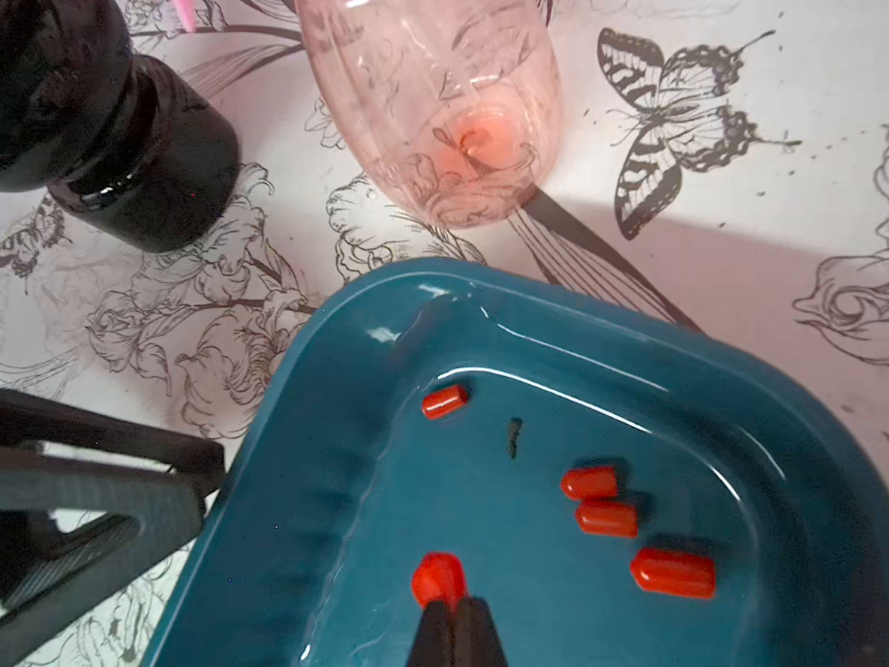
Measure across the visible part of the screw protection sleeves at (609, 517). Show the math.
Physical span ~ 2.0 cm
Edge pixels: (575, 514), (638, 521)
Span in the image = sqrt((638 - 575)**2 + (521 - 514)**2) = 63 px
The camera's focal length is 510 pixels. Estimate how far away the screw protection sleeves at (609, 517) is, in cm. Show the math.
Depth = focal length * physical span / span in the image = 510 * 2.0 / 63 = 16.2 cm
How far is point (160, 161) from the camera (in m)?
0.256
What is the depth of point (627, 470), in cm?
17.4
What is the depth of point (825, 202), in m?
0.177
